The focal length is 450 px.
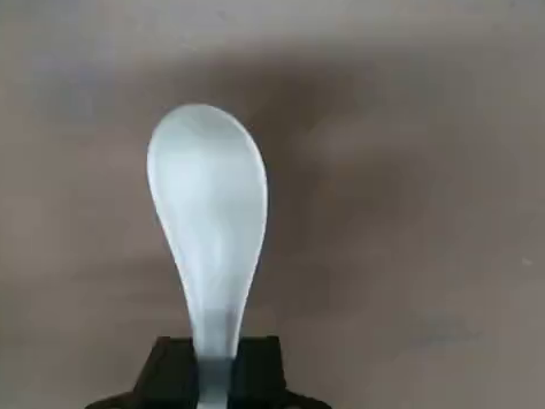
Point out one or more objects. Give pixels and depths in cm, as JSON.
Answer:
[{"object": "spoon", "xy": [207, 217], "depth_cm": 13.9}]

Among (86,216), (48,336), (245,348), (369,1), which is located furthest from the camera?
(48,336)

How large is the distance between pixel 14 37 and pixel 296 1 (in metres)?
0.12

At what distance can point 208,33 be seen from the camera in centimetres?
18.3

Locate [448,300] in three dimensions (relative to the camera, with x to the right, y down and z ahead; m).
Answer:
(0.089, 0.049, 0.228)

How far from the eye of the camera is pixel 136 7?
180 millimetres

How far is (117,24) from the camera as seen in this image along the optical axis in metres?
0.18

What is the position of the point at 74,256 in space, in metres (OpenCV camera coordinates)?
(-0.101, 0.026, 0.219)

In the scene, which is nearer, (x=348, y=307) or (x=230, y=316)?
(x=230, y=316)

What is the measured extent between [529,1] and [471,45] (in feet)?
0.08

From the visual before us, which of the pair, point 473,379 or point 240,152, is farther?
point 473,379

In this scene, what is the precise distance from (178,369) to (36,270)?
0.461 ft

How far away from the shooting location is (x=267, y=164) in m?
0.20

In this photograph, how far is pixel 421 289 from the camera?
0.23m

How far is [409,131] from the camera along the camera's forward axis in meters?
0.20

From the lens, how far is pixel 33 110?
0.634 feet

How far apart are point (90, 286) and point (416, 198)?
16.8 cm

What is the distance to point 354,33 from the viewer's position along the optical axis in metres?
0.18
